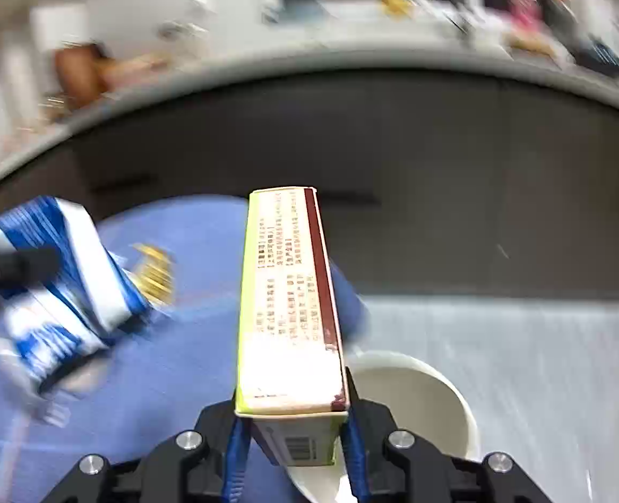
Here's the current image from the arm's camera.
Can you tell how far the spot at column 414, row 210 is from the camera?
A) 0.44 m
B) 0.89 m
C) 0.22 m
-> B) 0.89 m
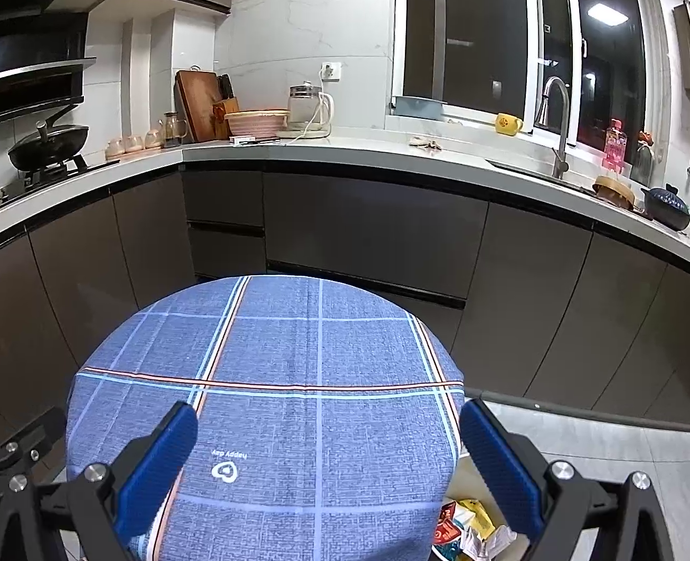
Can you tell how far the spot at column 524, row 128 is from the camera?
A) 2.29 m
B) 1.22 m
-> B) 1.22 m
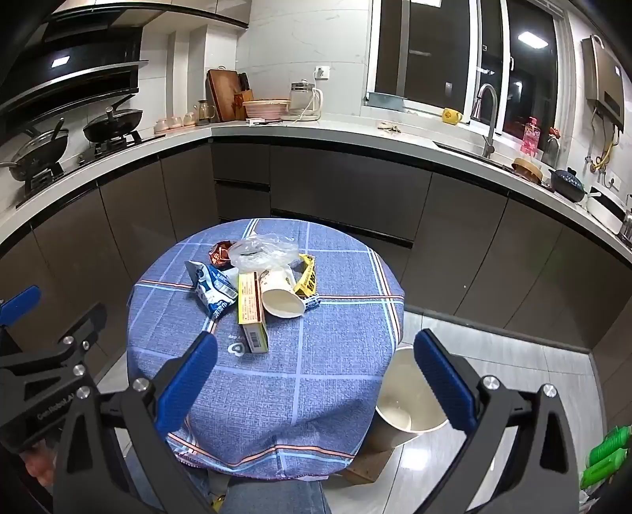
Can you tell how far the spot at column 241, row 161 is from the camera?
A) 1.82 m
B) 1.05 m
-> B) 1.05 m
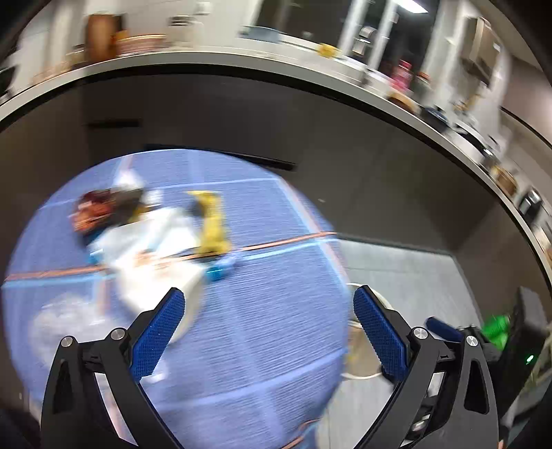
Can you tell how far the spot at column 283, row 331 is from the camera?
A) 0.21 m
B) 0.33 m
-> A) 0.21 m
